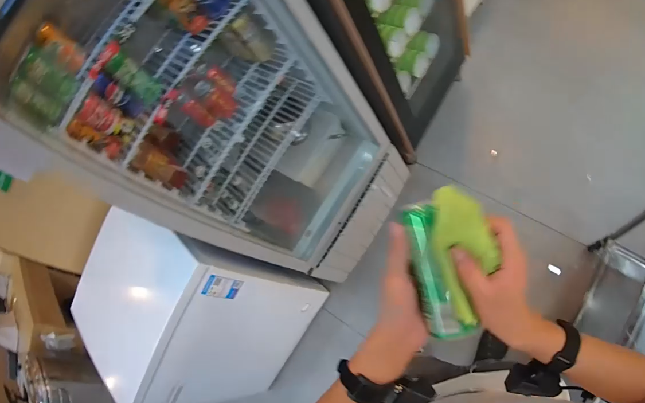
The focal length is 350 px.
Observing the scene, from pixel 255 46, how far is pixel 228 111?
184mm

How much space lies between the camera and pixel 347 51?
859mm

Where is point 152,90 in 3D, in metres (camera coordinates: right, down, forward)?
(-0.388, -0.232, 0.690)

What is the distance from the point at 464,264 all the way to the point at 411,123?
1.097 m

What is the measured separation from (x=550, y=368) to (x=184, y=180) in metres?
0.901

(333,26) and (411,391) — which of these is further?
(333,26)

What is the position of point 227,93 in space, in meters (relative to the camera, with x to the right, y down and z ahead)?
(-0.263, -0.277, 0.887)

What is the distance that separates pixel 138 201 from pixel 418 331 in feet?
2.376

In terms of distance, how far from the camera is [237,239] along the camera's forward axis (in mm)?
1021

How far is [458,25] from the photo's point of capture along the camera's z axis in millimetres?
1263

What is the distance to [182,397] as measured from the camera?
102.7cm

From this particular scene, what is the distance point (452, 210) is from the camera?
12.15 inches

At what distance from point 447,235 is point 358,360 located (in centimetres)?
16.9

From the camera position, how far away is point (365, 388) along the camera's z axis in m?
0.337

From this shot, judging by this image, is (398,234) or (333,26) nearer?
(398,234)

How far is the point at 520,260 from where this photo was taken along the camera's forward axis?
0.990 feet

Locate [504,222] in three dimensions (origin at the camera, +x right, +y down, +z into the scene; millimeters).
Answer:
(169, 21, 299)

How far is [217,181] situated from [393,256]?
2.737 feet

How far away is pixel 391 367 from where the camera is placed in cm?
33.7

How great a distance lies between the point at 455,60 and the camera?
136.7 centimetres
